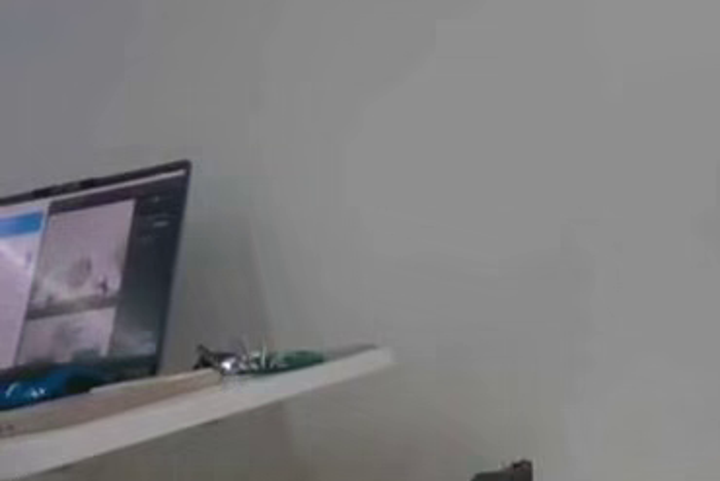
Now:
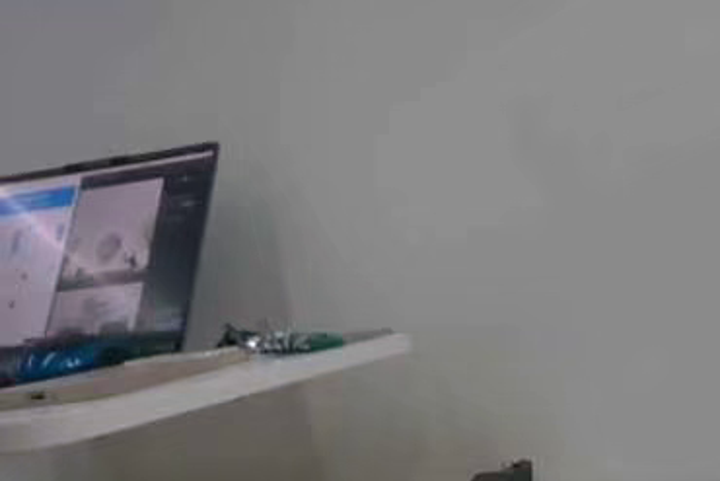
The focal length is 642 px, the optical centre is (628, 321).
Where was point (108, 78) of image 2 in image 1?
[73, 99]
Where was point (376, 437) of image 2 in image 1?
[364, 455]
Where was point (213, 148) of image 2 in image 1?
[184, 167]
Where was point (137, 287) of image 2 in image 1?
[109, 312]
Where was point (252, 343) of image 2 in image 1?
[226, 364]
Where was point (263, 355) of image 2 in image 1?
[239, 376]
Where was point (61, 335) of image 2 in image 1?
[31, 365]
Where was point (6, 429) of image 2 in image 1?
out of view
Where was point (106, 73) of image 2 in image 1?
[71, 93]
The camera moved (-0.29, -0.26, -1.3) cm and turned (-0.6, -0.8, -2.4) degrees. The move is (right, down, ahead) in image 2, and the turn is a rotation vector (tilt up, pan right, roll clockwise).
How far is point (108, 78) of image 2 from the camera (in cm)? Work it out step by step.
In image 1: (73, 99)
Lens distortion: too large to triangulate
Depth by eye ≈ 81.1 cm
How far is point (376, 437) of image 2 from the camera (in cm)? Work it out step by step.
In image 1: (364, 455)
Lens distortion: small
With the camera's turn undone = (364, 455) rotated by (0.6, 0.8, 2.4) degrees = (370, 436)
Shift in x = 370 - 376 = -6 px, too small to triangulate
Depth by eye ≈ 79.8 cm
